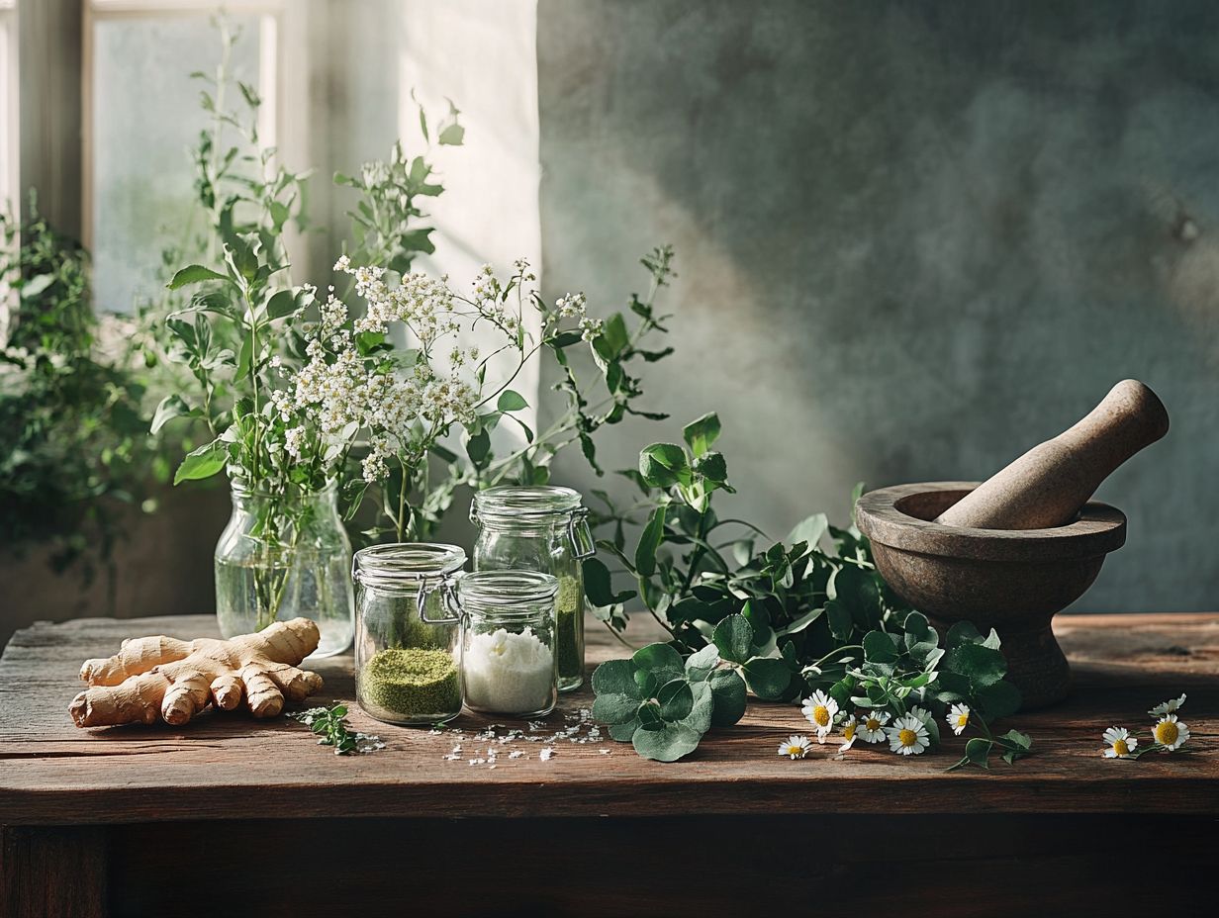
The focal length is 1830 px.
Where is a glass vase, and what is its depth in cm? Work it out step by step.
Position in the image: (285, 566)
Edge pixels: (234, 482), (332, 655)
Apparent size = sqrt((332 - 234)**2 + (655 - 482)**2) = 199 px
Physical size ~ 13.5 cm
Distance from the camera = focal length * physical size / apparent size = 1830 * 13.5 / 199 = 124.1 cm
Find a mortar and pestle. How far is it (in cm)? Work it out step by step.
Position in the image: (1014, 538)
Edge pixels: (926, 613), (1163, 407)
Apparent size = sqrt((1163 - 926)**2 + (613 - 407)**2) = 314 px
Physical size ~ 19.7 cm
Distance from the camera = focal length * physical size / apparent size = 1830 * 19.7 / 314 = 114.8 cm
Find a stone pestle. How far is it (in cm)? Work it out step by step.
Position in the image: (1065, 465)
Edge pixels: (942, 523), (1162, 404)
Apparent size = sqrt((1162 - 942)**2 + (523 - 404)**2) = 250 px
Physical size ~ 15.7 cm
Distance from the camera = focal length * physical size / apparent size = 1830 * 15.7 / 250 = 114.9 cm
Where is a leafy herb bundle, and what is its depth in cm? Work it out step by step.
Position in the image: (778, 612)
Edge pixels: (603, 539), (1026, 740)
Apparent size = sqrt((1026 - 603)**2 + (740 - 539)**2) = 468 px
Physical size ~ 30.9 cm
Distance from the camera = focal length * physical size / apparent size = 1830 * 30.9 / 468 = 120.8 cm
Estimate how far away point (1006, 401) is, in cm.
147.9
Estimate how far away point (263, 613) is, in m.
1.23
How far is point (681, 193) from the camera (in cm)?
141.9
